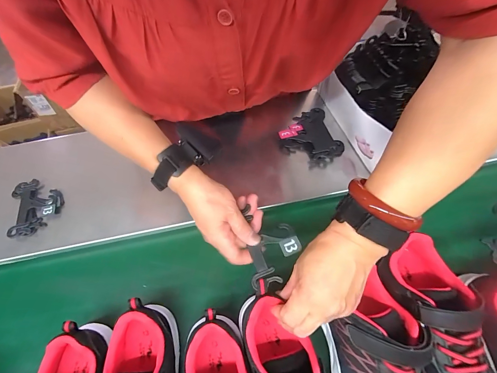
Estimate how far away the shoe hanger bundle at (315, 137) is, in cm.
46.4
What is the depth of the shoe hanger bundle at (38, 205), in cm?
42.8
